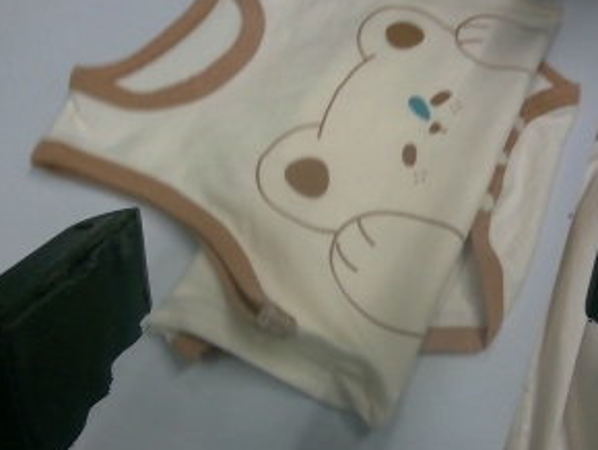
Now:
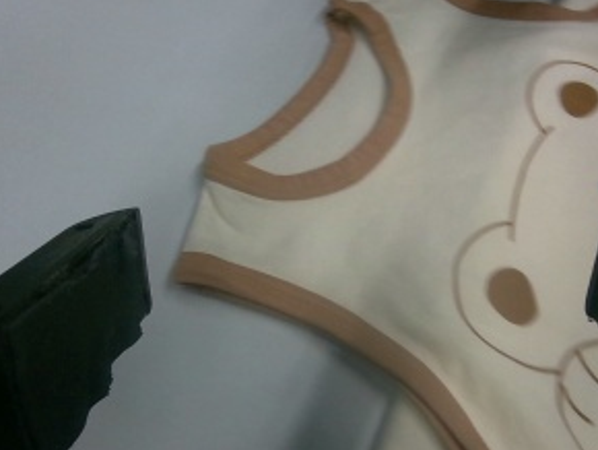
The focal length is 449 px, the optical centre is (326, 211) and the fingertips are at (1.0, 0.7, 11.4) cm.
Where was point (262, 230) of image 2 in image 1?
[113, 130]
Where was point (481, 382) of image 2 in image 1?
[265, 237]
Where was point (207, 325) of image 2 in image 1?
[54, 195]
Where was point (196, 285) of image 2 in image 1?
[51, 166]
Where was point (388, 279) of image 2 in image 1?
[209, 165]
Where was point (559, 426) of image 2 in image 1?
[326, 270]
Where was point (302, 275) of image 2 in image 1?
[139, 162]
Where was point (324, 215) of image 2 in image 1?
[168, 120]
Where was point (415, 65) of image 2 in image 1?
[270, 10]
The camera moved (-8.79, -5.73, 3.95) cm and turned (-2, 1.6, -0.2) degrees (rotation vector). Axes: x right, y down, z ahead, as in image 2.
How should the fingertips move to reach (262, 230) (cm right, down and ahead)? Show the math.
In image 1: (113, 130)
Lens distortion: small
With the camera's turn undone = (113, 130) rotated by (2, -1.6, 0.2) degrees = (96, 112)
Parallax in x = 96 - 262 = -166 px
Pixels from centre = 96 - 326 = -230 px
Depth = (focal length * move right - pixels from centre * move ahead) / parallax = (449 * (-8.79) - (-230) * 3.95) / (-166) = (-3946.71 - (-908.5)) / (-166) = -3038.21 / (-166) = 18.3 cm
Right of the camera = (x - centre x) * depth / focal length = (262 - 326) * 18.3 / 449 = -2.6 cm
Down from the camera = (y - centre y) * depth / focal length = (230 - 211) * 18.3 / 449 = 0.8 cm
Offset = (right, down, depth) - fingertips = (-2.6, 0.8, 18.3) - (1.0, 0.7, 11.4) = (-3.6, 0.1, 6.9) cm
Between the fingers? no
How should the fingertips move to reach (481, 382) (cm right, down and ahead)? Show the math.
In image 1: (265, 237)
Lens distortion: small
With the camera's turn undone = (265, 237) rotated by (2, -1.6, 0.2) degrees = (252, 221)
Parallax in x = 252 - 481 = -229 px
Pixels from centre = 252 - 326 = -74 px
Depth = (focal length * move right - pixels from centre * move ahead) / parallax = (449 * (-8.79) - (-74) * 3.95) / (-229) = (-3946.71 - (-292.3)) / (-229) = -3654.41 / (-229) = 16.0 cm
Right of the camera = (x - centre x) * depth / focal length = (481 - 326) * 16.0 / 449 = 5.5 cm
Down from the camera = (y - centre y) * depth / focal length = (382 - 211) * 16.0 / 449 = 6.1 cm
Offset = (right, down, depth) - fingertips = (5.5, 6.1, 16.0) - (1.0, 0.7, 11.4) = (4.5, 5.4, 4.6) cm
Between the fingers? no
